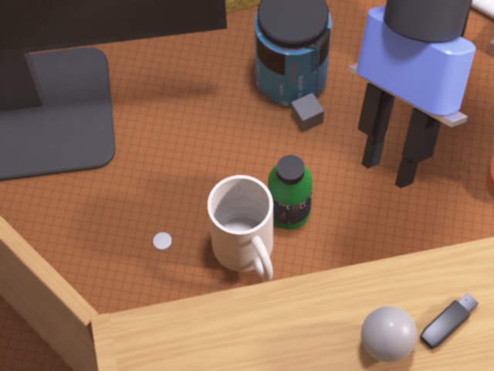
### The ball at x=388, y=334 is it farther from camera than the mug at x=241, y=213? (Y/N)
N

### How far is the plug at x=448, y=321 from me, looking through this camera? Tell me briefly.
Looks like 87 cm.

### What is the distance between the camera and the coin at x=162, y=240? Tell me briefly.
Roughly 127 cm from the viewpoint.

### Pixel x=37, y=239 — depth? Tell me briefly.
It's 128 cm away.

